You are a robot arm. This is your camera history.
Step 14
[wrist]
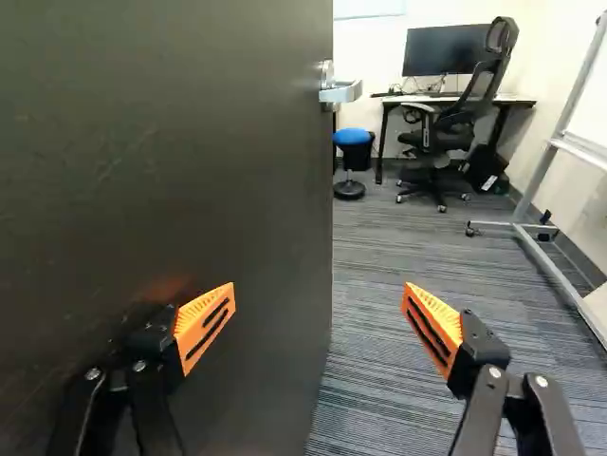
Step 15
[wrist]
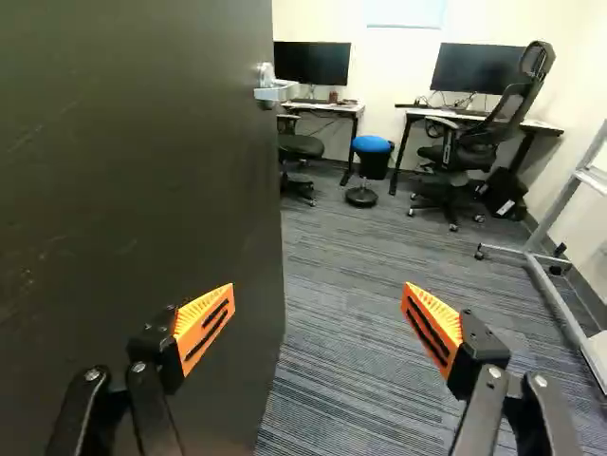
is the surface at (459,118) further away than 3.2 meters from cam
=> no
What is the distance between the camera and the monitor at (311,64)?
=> 2.31 meters
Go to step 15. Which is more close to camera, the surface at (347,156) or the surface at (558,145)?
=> the surface at (558,145)
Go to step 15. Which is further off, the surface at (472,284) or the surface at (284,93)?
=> the surface at (472,284)
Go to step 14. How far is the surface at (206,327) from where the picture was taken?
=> 0.15 meters
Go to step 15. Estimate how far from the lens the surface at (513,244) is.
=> 1.75 meters
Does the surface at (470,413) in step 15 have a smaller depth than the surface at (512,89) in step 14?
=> yes
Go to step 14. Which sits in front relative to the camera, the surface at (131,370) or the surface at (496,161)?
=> the surface at (131,370)
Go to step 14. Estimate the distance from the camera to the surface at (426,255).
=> 1.49 meters
